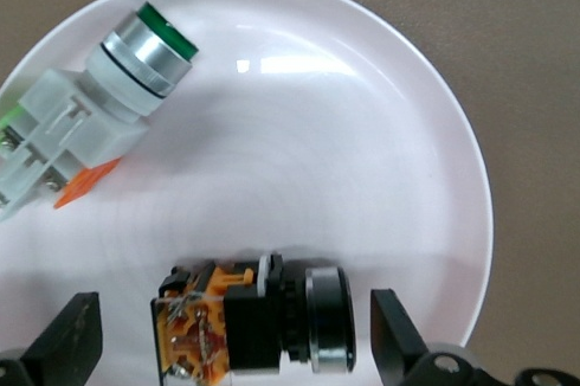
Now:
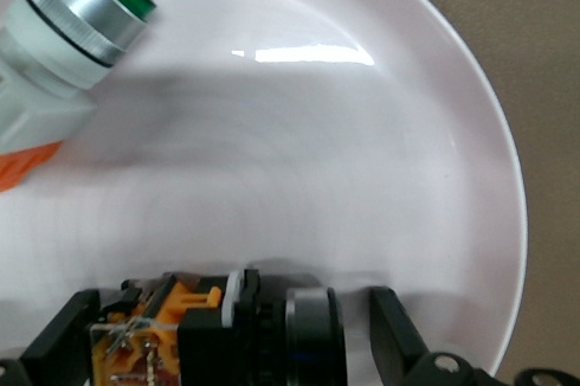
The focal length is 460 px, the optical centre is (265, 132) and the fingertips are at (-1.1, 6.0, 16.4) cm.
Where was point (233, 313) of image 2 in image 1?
[265, 286]
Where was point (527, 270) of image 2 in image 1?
[497, 254]
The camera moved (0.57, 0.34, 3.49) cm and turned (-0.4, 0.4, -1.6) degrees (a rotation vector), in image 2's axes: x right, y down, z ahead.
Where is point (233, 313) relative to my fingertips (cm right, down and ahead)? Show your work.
In image 1: (265, 286)
Lens distortion: small
With the camera's turn undone = (265, 286) rotated by (0.4, -0.4, 1.6) degrees = (258, 282)
Parallax in y = 282 - 313 = -31 px
Pixels from centre = 282 - 132 = 150 px
Depth = (focal length * move down - pixels from centre * move ahead) / parallax = (460 * 0.34 - 150 * 3.49) / (-31) = (156.4 - 523.5) / (-31) = -367.1 / (-31) = 11.8 cm
Right of the camera = (x - centre x) * depth / focal length = (233 - 265) * 11.8 / 460 = -0.8 cm
Down from the camera = (y - centre y) * depth / focal length = (313 - 132) * 11.8 / 460 = 4.6 cm
Offset = (right, down, depth) - fingertips = (-0.8, 4.6, 11.8) - (-1.1, 6.0, 16.4) = (0.3, -1.4, -4.6) cm
Between the fingers? maybe
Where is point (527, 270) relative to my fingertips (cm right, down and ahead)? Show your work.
In image 1: (497, 254)
Lens distortion: small
With the camera's turn undone = (497, 254) rotated by (0.4, -0.4, 1.6) degrees = (489, 257)
Parallax in x = 489 - 527 = -38 px
Pixels from centre = 489 - 265 = 224 px
Depth = (focal length * move right - pixels from centre * move ahead) / parallax = (460 * 0.57 - 224 * 3.49) / (-38) = (262.2 - 781.76) / (-38) = -519.56 / (-38) = 13.7 cm
Right of the camera = (x - centre x) * depth / focal length = (527 - 265) * 13.7 / 460 = 7.8 cm
Down from the camera = (y - centre y) * depth / focal length = (270 - 132) * 13.7 / 460 = 4.1 cm
Offset = (right, down, depth) - fingertips = (7.8, 4.1, 13.7) - (-1.1, 6.0, 16.4) = (8.9, -1.9, -2.7) cm
Between the fingers? no
